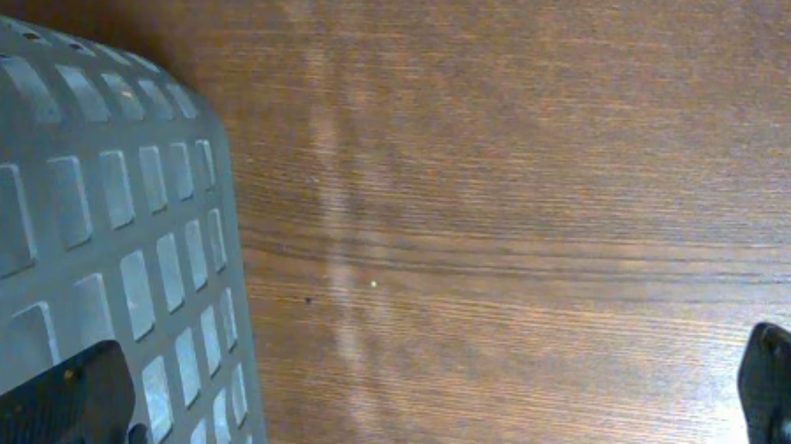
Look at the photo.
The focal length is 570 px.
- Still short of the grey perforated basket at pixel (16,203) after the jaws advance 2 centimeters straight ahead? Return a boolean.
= True
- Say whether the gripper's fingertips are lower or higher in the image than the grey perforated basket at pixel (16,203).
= Lower
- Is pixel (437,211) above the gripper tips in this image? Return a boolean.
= True
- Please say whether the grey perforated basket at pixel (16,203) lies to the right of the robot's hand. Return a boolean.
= False
